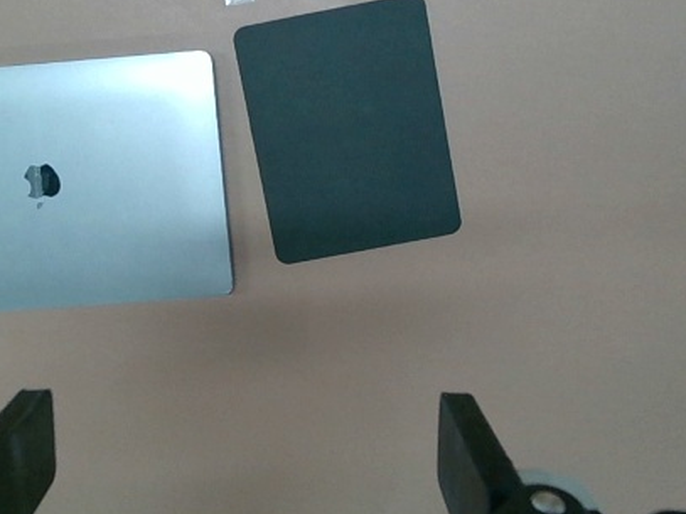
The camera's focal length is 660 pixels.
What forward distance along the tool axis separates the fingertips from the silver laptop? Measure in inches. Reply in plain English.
Roughly 15.5 inches.

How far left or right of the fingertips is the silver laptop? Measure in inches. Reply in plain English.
8.0 inches to the left.

